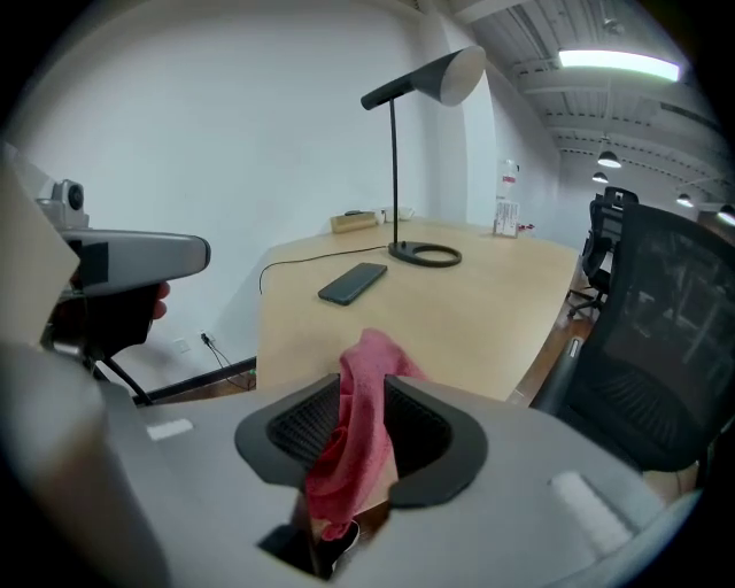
Tell me the distance from the viewpoint to point (520, 338).
Approx. 18.0 centimeters.
Tell me the distance from the viewpoint to point (414, 224).
Approx. 90.9 centimeters.
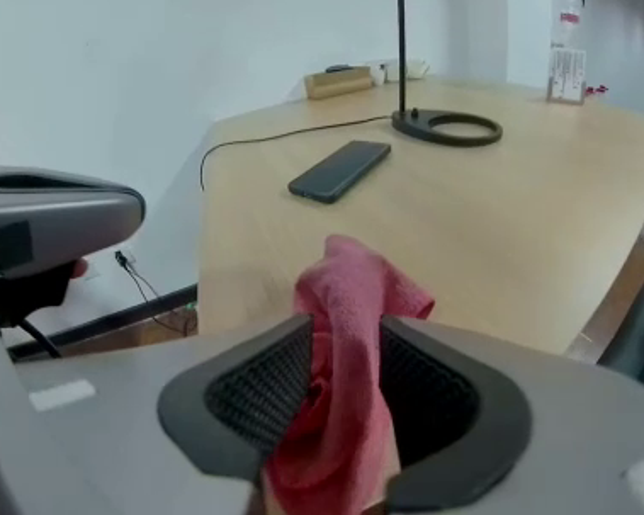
Tell me the distance from the viewpoint to point (420, 72).
Approx. 81.8 centimeters.
Tell me the distance from the viewpoint to point (182, 80).
Approx. 69.4 centimeters.
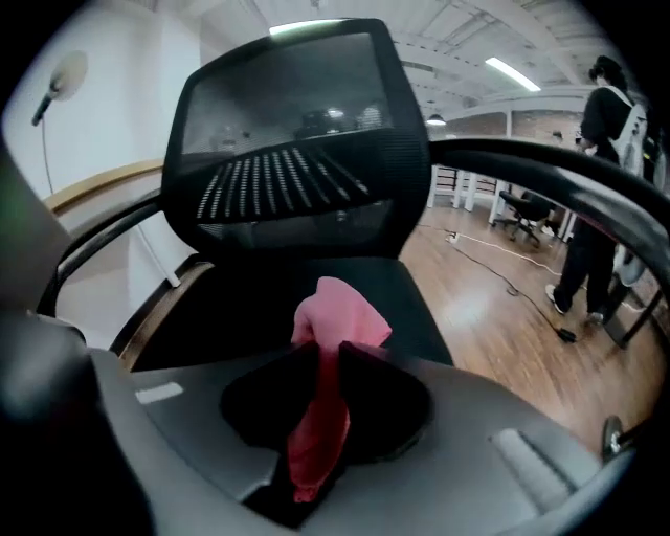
Tell me the distance from the viewpoint to point (421, 322).
Approx. 19.6 centimeters.
Tell me the distance from the viewpoint to point (436, 303).
Approx. 74.4 centimeters.
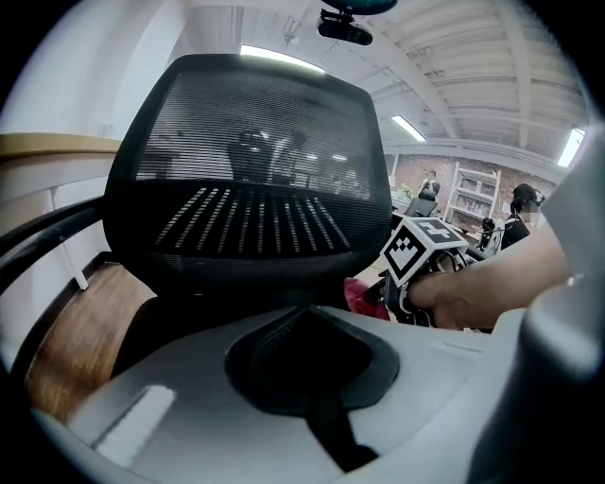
Tell me the distance from the viewpoint to the cloth located at (360, 295).
Approx. 28.1 centimeters.
Tell me the distance from the viewpoint to point (218, 143).
Approx. 16.9 centimeters.
